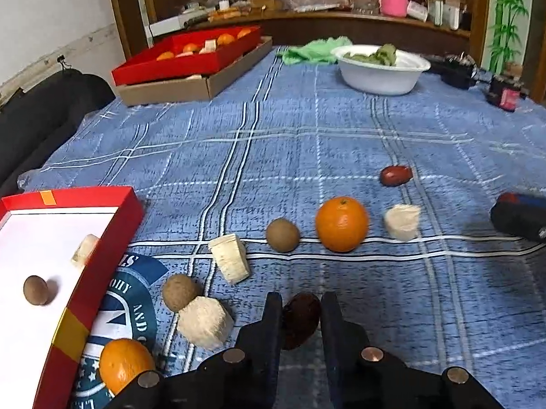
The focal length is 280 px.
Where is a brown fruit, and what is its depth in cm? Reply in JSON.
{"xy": [282, 233], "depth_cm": 17.2}
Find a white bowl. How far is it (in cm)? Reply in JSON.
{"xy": [385, 80], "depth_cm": 32.4}
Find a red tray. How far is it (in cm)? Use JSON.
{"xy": [138, 70], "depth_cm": 37.9}
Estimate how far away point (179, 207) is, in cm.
21.9
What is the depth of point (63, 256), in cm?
18.0
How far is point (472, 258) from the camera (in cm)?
16.6
